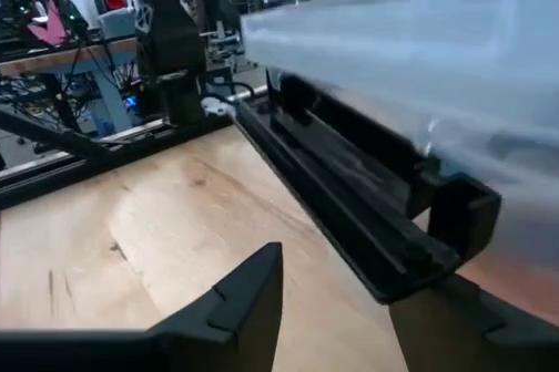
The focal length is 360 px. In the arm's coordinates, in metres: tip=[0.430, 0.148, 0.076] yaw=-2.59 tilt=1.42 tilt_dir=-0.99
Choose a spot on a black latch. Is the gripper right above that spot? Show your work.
Black latch: pixel (371, 216)
Spot straight below the gripper: (338, 258)
Offset right in the picture ≈ 0.010 m
Offset up in the picture ≈ -0.012 m, ignoring height (the point only appears above the landing spot because of the viewpoint)
Picture right, in the arm's axes = (cos(yaw), sin(yaw)) = (cos(-2.59), sin(-2.59)) = (-0.852, -0.524)
Picture up, in the arm's axes = (-sin(yaw), cos(yaw)) = (0.524, -0.852)
Move = offset right * picture right + offset up * picture up = 0.010 * (-0.852, -0.524) + (-0.012) * (0.524, -0.852) = (-0.015, 0.005) m
Goal = tip + move = (0.430, 0.148) + (-0.015, 0.005) = (0.415, 0.153) m
Distance to move = sqrt((-0.015)^2 + 0.005^2) = 0.016 m
Lined up (within 0.02 m)? 0.016 < 0.02, so yes
